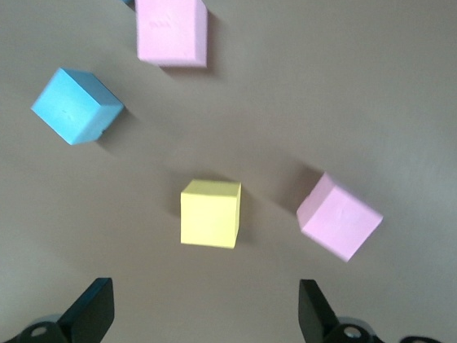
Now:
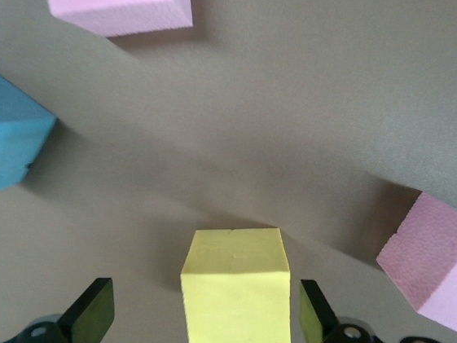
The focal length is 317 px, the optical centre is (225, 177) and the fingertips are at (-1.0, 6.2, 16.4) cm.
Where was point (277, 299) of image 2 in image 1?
[229, 212]
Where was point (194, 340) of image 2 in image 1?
[183, 233]
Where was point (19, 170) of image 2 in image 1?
[98, 133]
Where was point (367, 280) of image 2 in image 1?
[290, 223]
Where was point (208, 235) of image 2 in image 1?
[199, 181]
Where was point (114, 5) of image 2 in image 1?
[168, 57]
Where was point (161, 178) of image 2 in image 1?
[177, 147]
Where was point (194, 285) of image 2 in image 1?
[187, 199]
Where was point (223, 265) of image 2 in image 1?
[204, 191]
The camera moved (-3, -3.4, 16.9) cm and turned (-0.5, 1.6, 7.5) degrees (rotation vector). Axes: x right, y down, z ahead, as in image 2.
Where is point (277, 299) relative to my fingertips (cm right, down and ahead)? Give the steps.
Match in image 1: (229, 212)
Lens distortion: small
With the camera's turn undone = (229, 212) rotated by (0.5, -1.6, -7.5) degrees = (225, 209)
Shift in y = 209 - 299 = -90 px
Pixels from centre = 209 - 177 = 32 px
Depth = (focal length * move down - pixels from centre * move ahead) / shift = (317 * (-3.4) - 32 * 16.9) / (-90) = (-1077.8 - 540.8) / (-90) = -1618.6 / (-90) = 18.0 cm
Right of the camera = (x - centre x) * depth / focal length = (277 - 225) * 18.0 / 317 = 3.0 cm
Down from the camera = (y - centre y) * depth / focal length = (299 - 177) * 18.0 / 317 = 6.9 cm
From the fingertips = (right, down, depth) - fingertips = (3.0, 6.9, 18.0) - (-1.0, 6.2, 16.4) = (4.0, 0.7, 1.6) cm
Would the fingertips close on that exact spot? no
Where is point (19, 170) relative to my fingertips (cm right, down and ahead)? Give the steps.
Match in image 1: (98, 133)
Lens distortion: small
With the camera's turn undone = (98, 133) rotated by (0.5, -1.6, -7.5) degrees = (83, 147)
Shift in x = 83 - 19 = 64 px
Pixels from centre = 83 - 225 = -142 px
Depth = (focal length * move right - pixels from centre * move ahead) / shift = (317 * (-3) - (-142) * 16.9) / 64 = (-951 - (-2399.8)) / 64 = 1448.8 / 64 = 22.6 cm
Right of the camera = (x - centre x) * depth / focal length = (19 - 225) * 22.6 / 317 = -14.7 cm
Down from the camera = (y - centre y) * depth / focal length = (170 - 177) * 22.6 / 317 = -0.5 cm
From the fingertips = (right, down, depth) - fingertips = (-14.7, -0.5, 22.6) - (-1.0, 6.2, 16.4) = (-13.7, -6.7, 6.2) cm
Would the fingertips close on that exact spot? no
